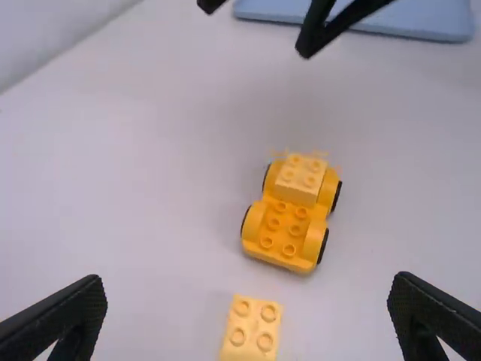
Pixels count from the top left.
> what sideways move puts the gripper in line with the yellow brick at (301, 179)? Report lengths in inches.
1.5 to the right
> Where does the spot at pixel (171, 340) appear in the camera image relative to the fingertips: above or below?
below
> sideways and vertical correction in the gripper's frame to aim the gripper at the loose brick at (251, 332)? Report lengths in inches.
0.1 to the right, then 3.0 down
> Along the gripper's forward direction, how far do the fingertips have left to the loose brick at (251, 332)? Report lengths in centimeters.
4.1
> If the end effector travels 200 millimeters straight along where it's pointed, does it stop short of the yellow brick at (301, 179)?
no
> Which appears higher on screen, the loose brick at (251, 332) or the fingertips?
the fingertips
